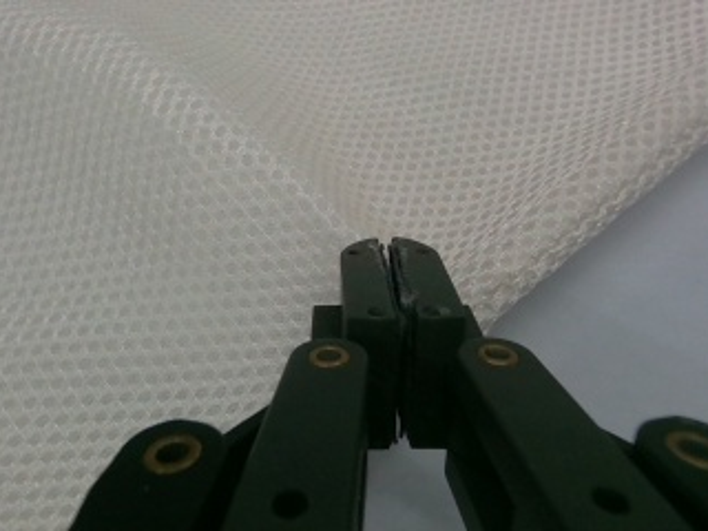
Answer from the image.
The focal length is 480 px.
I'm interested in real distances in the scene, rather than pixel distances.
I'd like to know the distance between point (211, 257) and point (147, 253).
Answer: 2.0 centimeters
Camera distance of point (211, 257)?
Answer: 12.2 centimeters
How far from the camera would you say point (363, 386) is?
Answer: 6.5 centimeters
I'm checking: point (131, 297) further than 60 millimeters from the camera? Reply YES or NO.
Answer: YES
